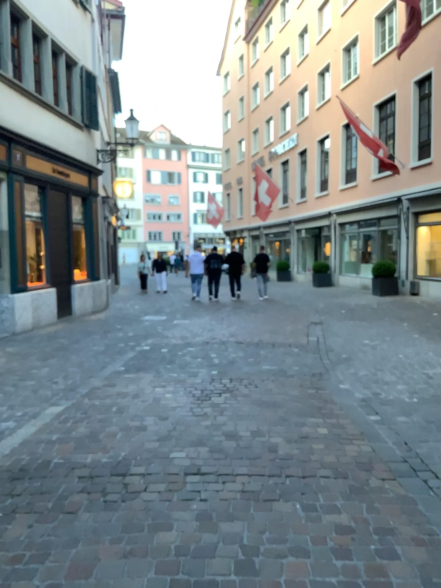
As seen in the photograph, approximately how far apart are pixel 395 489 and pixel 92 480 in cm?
176

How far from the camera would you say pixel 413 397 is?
454 cm

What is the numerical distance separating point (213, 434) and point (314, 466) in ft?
2.73

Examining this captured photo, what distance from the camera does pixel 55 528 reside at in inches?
95.0

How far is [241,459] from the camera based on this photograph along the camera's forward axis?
3191mm

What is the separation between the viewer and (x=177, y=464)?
3.12 metres

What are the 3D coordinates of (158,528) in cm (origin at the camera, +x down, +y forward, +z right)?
(116, 238, -29)

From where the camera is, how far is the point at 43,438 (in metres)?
3.66

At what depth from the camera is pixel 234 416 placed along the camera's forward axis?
13.3ft

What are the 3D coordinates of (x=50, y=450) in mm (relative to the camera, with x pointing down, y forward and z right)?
(1129, 3434, -1173)

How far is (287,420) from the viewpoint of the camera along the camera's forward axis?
13.0 feet

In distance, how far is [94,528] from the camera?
239cm

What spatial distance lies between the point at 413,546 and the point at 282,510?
24.9 inches

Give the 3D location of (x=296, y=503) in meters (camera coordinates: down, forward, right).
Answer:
(1.15, 2.63, 0.41)

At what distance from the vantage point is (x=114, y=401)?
446 centimetres
